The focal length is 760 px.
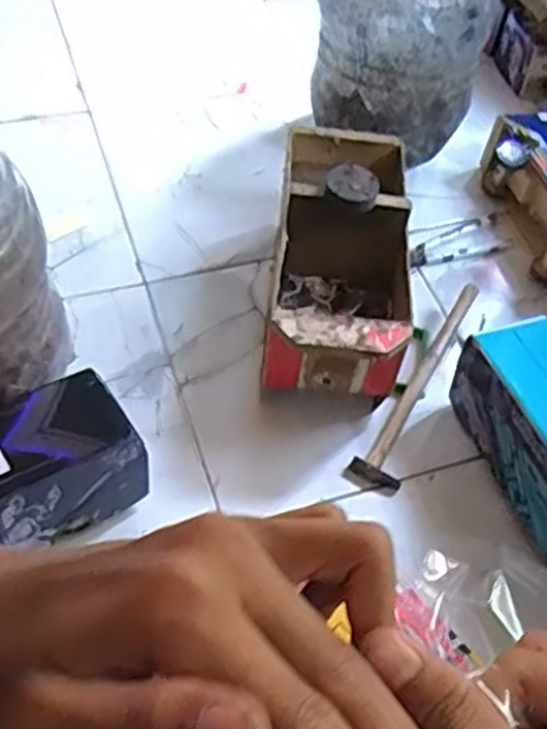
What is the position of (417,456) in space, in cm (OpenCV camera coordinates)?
(18.6, 12.0, 96.6)

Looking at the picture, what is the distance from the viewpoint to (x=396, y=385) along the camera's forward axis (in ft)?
3.23

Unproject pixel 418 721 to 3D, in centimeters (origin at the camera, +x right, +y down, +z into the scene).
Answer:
(4.1, 10.1, 20.7)

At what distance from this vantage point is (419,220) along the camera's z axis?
1182 mm

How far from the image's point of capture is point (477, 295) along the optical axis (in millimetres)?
1076

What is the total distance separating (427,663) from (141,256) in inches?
38.52

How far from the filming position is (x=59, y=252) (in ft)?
3.69

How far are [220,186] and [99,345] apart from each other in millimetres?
367

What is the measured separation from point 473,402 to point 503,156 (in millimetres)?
477

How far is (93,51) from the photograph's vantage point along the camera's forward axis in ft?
4.64

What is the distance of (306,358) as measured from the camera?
89.7cm

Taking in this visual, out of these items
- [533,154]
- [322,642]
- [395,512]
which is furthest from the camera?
[533,154]

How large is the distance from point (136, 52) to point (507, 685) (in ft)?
4.62

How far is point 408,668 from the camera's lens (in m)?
0.21

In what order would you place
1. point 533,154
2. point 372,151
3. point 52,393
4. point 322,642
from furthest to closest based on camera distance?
point 533,154 > point 372,151 > point 52,393 > point 322,642

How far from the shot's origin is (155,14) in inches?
57.79

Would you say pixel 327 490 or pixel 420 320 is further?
pixel 420 320

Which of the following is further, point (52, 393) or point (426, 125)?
point (426, 125)

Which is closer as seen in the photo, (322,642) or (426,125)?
(322,642)

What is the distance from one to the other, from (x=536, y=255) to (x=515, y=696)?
1005 millimetres

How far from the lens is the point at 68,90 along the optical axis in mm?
1505

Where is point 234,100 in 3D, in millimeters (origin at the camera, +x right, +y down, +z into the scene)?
(-64, -451, 1344)

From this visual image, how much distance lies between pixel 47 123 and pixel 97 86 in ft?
0.38
